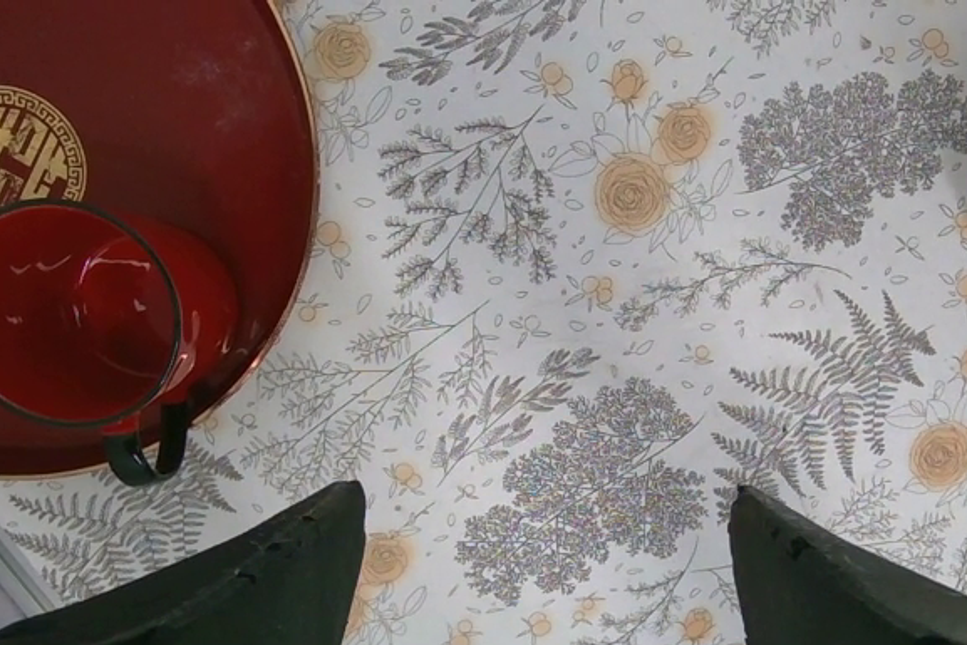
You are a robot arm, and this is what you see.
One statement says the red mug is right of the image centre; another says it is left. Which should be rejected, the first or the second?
The first.
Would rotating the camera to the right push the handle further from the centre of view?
Yes.
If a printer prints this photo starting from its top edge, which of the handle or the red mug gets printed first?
The red mug.
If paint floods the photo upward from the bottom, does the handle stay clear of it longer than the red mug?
No.
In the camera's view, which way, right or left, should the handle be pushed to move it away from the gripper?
Left.
